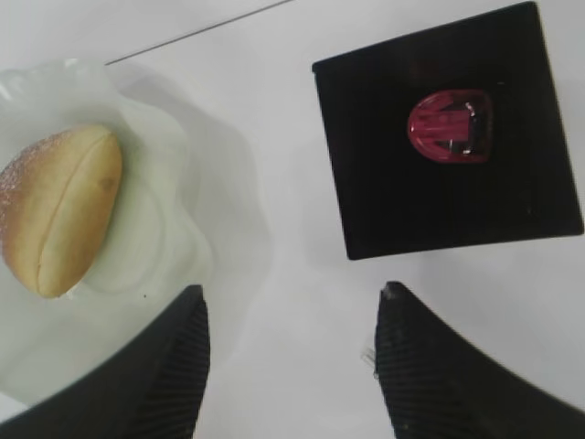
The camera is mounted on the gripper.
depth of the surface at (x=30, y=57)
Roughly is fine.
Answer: around 35 cm
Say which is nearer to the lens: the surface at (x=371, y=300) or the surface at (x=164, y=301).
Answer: the surface at (x=371, y=300)
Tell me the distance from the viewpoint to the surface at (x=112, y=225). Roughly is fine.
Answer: around 32 cm
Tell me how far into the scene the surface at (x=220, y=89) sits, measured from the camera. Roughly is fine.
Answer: around 29 cm
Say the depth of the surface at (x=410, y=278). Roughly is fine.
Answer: around 25 cm
